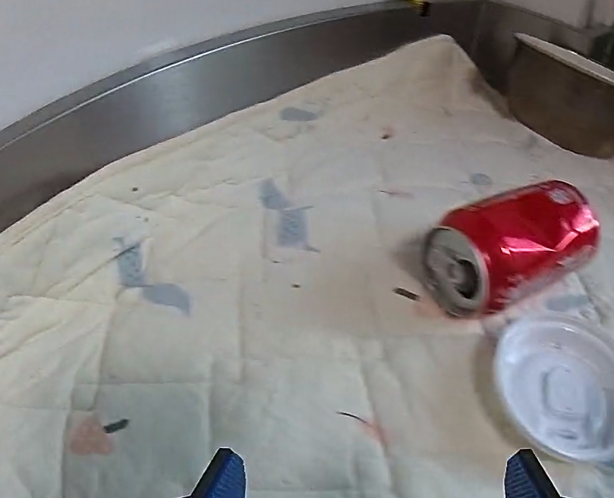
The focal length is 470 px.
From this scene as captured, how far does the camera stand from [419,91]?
0.493m

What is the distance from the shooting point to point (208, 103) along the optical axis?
12.38 inches

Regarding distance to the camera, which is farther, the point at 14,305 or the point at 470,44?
the point at 470,44

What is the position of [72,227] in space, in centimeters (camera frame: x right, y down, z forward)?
(-13.5, -1.7, 24.6)

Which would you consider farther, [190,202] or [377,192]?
[377,192]

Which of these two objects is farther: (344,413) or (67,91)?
(67,91)

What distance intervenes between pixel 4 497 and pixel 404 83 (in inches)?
19.49

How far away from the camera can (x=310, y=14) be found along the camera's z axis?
1.252ft

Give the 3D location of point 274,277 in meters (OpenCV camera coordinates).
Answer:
(-0.020, 0.017, 0.288)

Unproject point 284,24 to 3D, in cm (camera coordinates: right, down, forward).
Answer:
(-2.4, -18.3, 34.9)

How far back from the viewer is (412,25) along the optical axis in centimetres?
47.7

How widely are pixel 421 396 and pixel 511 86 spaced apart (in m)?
0.411

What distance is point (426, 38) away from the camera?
0.509 metres

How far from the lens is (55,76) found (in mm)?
236

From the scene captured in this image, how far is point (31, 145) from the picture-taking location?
0.225m

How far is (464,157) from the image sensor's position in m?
0.417

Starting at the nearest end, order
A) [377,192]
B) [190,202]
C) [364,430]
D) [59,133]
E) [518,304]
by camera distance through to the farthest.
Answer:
[364,430], [59,133], [518,304], [190,202], [377,192]

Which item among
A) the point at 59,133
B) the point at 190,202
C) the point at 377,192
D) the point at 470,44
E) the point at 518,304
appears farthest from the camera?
the point at 470,44

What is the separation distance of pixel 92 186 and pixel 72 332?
85 millimetres

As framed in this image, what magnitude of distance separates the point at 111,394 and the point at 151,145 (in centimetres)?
15.7

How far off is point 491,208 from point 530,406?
0.111m

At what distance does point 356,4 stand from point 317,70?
0.103 meters

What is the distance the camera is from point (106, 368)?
0.234m
